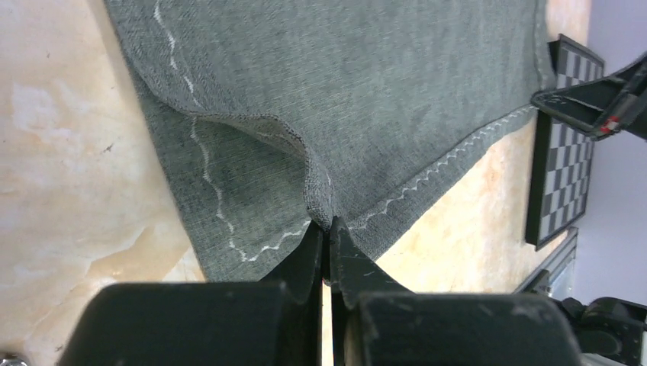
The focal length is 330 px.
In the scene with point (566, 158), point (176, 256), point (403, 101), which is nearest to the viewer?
point (176, 256)

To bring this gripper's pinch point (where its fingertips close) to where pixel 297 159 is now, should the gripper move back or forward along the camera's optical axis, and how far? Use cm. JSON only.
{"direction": "forward", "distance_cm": 6.1}

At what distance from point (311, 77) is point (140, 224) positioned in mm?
130

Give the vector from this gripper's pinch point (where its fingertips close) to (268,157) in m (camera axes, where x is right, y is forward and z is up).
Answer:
(-0.036, 0.048, 0.035)

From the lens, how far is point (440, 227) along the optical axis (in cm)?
34.5

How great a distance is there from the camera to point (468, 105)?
34.0 centimetres

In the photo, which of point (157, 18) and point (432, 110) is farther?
point (432, 110)

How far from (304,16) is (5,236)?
18.2cm

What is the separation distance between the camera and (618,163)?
667 millimetres

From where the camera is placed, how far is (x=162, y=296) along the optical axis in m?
0.03

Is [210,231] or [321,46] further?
[321,46]

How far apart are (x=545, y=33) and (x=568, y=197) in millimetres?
302

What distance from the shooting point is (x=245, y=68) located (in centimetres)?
18.2

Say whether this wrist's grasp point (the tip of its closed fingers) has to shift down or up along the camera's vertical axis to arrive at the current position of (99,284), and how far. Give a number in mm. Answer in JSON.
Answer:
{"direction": "down", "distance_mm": 27}

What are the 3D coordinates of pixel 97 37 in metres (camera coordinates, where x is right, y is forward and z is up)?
(-0.098, 0.137, 0.061)

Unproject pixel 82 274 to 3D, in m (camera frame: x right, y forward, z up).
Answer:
(-0.110, 0.145, -0.041)

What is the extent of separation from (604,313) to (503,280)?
136mm

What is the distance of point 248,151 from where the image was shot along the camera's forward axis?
189mm

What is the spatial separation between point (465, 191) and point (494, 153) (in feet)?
0.26

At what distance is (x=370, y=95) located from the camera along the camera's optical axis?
248 millimetres

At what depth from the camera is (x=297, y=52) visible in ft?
0.66

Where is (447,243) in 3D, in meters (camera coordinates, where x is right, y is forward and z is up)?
(0.129, 0.359, -0.066)

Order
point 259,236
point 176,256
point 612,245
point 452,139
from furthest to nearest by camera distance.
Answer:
point 612,245, point 452,139, point 259,236, point 176,256

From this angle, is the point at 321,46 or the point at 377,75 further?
the point at 377,75

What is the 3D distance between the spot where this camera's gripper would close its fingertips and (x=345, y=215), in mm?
92

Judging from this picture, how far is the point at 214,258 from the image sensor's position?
0.18m

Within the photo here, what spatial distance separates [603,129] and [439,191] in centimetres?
23.8
